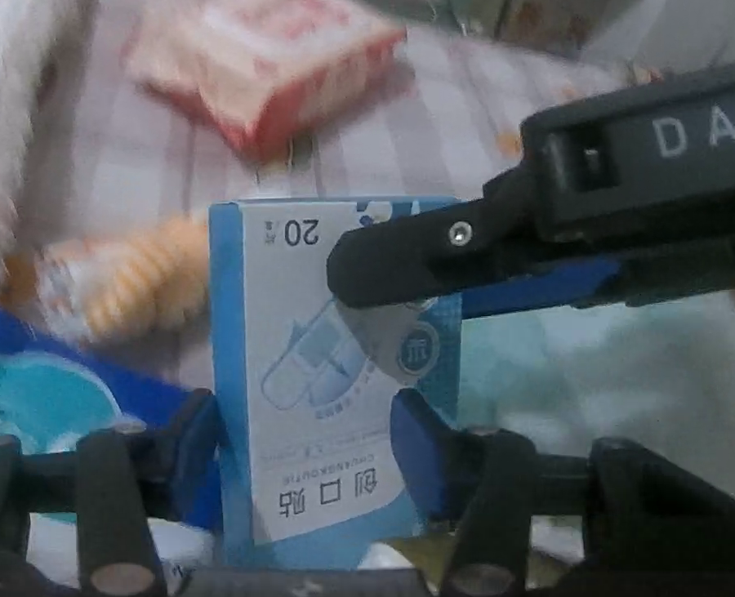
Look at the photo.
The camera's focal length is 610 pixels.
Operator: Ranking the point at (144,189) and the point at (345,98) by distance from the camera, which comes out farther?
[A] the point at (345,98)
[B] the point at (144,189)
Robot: A
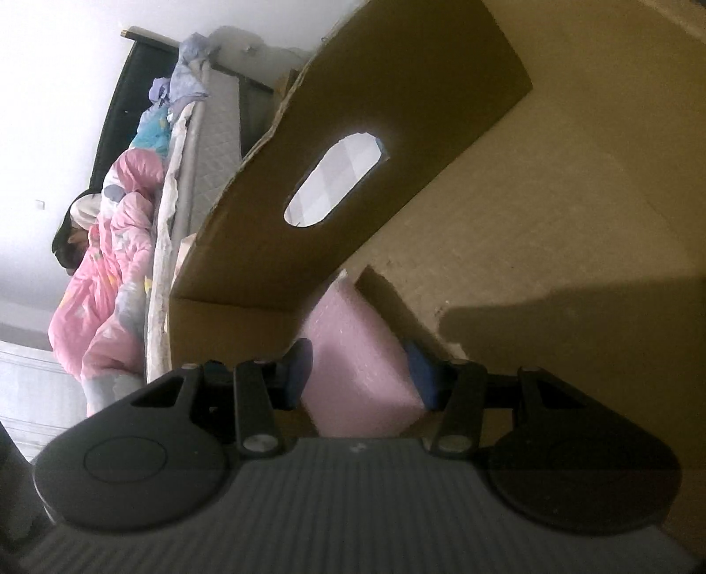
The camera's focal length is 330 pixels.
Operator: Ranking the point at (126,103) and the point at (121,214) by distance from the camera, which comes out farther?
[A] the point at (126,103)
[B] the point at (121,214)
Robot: A
